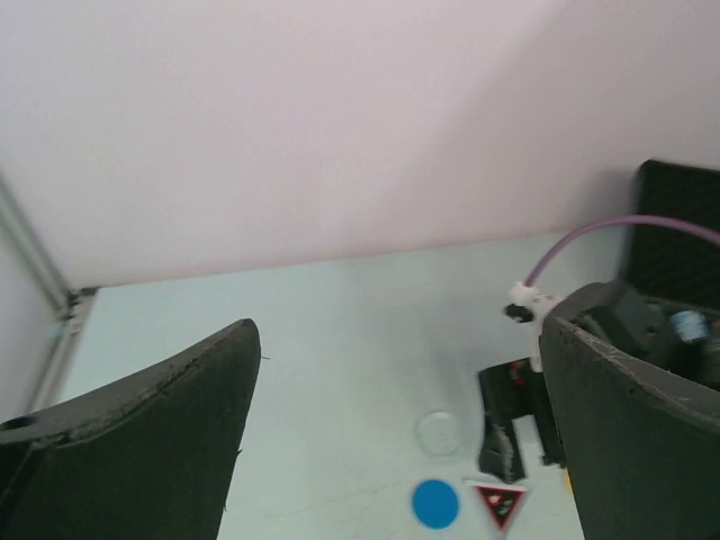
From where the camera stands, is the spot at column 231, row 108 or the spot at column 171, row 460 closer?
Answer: The spot at column 171, row 460
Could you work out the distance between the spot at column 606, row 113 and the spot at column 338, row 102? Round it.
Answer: 41 cm
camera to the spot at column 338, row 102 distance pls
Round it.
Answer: 64 cm
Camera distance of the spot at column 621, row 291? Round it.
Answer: 32 cm
